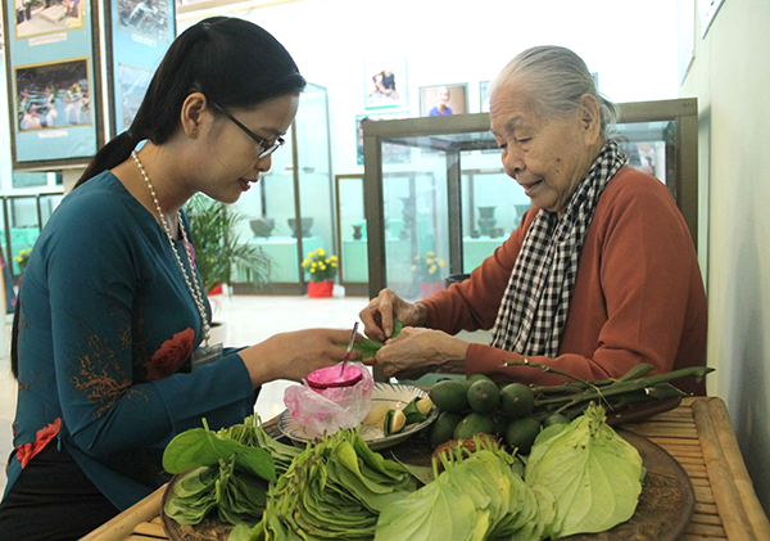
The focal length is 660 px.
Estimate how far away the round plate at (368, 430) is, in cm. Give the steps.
Edge pixels: (282, 434), (426, 392)
Real size ≈ 28.0 cm
Size in pixels = √((426 − 282)² + (434 − 392)²) = 150 px
Depth = focal length × real size ÷ size in pixels = 660 × 28.0 ÷ 150 = 123.2 cm
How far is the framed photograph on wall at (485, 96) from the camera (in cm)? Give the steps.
Edge pixels: (485, 80), (483, 112)
Real size ≈ 39.0 cm
Size in pixels = √((485 − 483)² + (112 − 80)²) = 32 px
Depth = focal length × real size ÷ size in pixels = 660 × 39.0 ÷ 32 = 804.4 cm
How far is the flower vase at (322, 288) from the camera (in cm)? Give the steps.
Edge pixels: (307, 289), (333, 289)
Real size ≈ 35.6 cm
Size in pixels = 333 − 307 = 26 px
Depth = focal length × real size ÷ size in pixels = 660 × 35.6 ÷ 26 = 903.7 cm
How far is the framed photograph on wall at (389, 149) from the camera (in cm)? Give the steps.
Edge pixels: (356, 152), (410, 153)
Real size ≈ 23.0 cm
Size in pixels = √((410 − 356)² + (153 − 152)²) = 54 px
Depth = focal length × real size ÷ size in pixels = 660 × 23.0 ÷ 54 = 281.1 cm
